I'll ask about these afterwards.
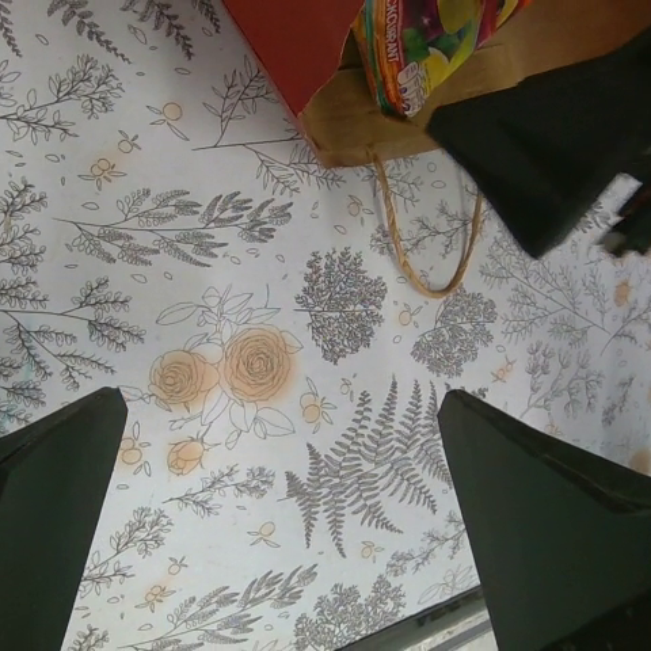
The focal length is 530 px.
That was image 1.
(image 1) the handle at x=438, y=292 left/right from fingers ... right by 94 mm
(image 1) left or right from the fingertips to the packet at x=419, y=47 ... right
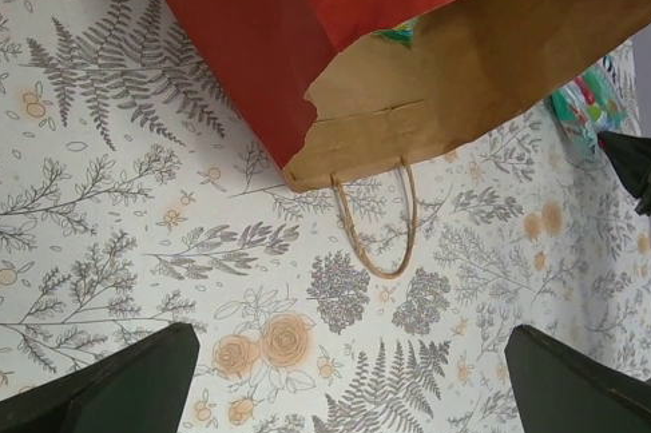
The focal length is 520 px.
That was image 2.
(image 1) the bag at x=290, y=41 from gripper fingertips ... 116 mm
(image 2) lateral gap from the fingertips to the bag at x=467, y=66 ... right by 94 mm
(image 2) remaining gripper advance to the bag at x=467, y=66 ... 335 mm
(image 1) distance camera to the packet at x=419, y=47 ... 253 mm
